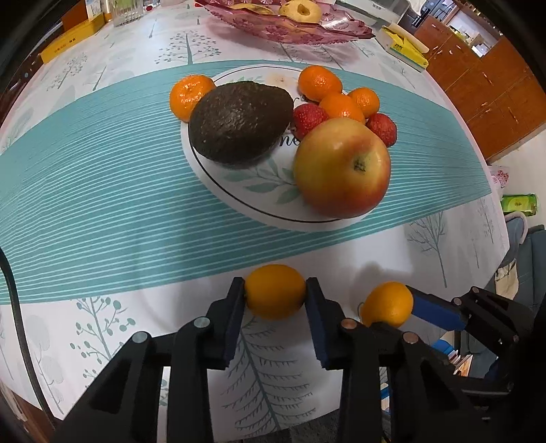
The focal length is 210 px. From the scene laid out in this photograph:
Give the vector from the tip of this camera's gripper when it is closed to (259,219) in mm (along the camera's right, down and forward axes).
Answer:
(-8, -43, 13)

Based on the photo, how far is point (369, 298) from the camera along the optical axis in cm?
11.5

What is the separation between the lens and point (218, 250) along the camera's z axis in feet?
0.434

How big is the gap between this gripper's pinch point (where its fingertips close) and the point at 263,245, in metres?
0.027

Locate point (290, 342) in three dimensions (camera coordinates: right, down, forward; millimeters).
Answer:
(13, 75, 127)

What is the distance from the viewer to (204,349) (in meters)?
0.068

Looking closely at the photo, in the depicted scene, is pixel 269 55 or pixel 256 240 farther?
pixel 269 55

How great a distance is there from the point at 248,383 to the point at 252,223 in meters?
0.111

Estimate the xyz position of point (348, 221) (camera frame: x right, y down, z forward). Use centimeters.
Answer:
(6.1, -0.7, 15.9)

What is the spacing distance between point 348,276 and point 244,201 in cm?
9.4

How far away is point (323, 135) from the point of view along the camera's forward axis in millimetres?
108

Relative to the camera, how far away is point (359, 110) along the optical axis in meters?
0.151

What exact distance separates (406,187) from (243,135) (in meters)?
0.177

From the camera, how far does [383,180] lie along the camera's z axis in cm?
11.6

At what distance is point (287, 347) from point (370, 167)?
12.8cm

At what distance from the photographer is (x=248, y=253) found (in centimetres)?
13.6

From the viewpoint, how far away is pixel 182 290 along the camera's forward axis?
12.1 cm

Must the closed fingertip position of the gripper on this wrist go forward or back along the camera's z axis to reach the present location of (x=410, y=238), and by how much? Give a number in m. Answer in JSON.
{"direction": "forward", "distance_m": 0.041}

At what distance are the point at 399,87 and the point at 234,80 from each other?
30.1 cm

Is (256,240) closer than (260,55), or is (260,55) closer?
(256,240)

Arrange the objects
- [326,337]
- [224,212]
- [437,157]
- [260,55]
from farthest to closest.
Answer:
[437,157]
[260,55]
[224,212]
[326,337]

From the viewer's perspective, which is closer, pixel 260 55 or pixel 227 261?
pixel 227 261

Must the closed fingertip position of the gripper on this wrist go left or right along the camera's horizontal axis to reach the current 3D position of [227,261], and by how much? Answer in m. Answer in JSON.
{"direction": "left", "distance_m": 0.028}

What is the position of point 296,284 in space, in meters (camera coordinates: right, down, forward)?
(0.013, 0.029, 0.111)

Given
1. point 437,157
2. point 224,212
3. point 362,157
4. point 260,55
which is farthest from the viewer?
point 437,157

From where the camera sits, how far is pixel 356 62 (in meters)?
0.248

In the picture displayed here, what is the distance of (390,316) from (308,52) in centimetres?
33.3
